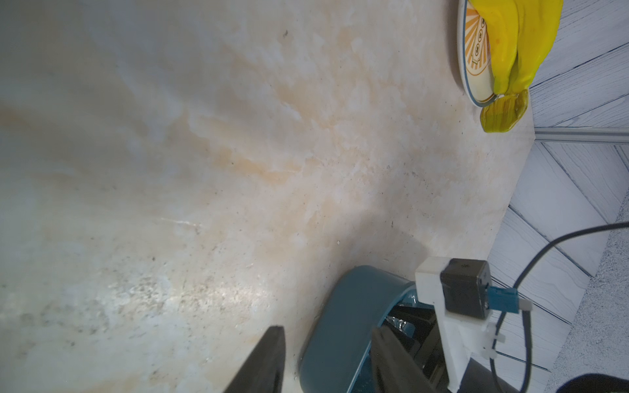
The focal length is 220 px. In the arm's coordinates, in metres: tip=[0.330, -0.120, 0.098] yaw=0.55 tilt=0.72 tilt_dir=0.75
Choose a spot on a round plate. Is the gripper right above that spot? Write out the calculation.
Round plate: pixel (472, 43)
Going straight down, the gripper lands at: (242, 249)
Offset right in the picture ~ 0.294 m
Offset up in the picture ~ 0.162 m
Picture right, in the arm's axes = (cos(yaw), sin(yaw)) = (cos(0.55), sin(0.55)) = (0.853, 0.523)
Picture up, in the arm's axes = (-sin(yaw), cos(yaw)) = (-0.523, 0.853)
Move = offset right * picture right + offset up * picture up = 0.294 * (0.853, 0.523) + 0.162 * (-0.523, 0.853) = (0.166, 0.292) m
New position = tip + move = (0.330, -0.120) + (0.166, 0.292) = (0.496, 0.172) m
Distance to move = sqrt(0.166**2 + 0.292**2) = 0.336 m
Lined up (within 0.02 m)? 0.336 >= 0.02, so no
